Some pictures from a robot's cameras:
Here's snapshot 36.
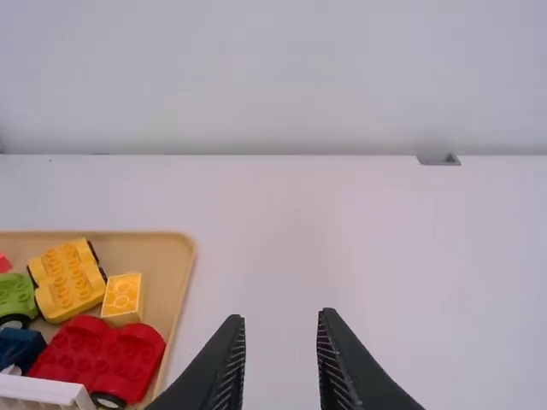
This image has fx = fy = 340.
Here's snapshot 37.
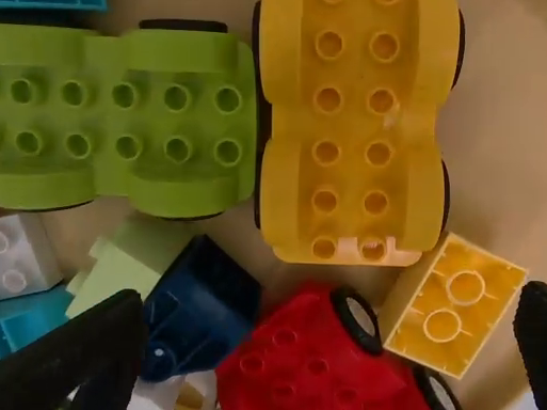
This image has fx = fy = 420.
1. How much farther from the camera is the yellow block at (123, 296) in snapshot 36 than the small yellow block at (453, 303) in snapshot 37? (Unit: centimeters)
16.9 centimetres
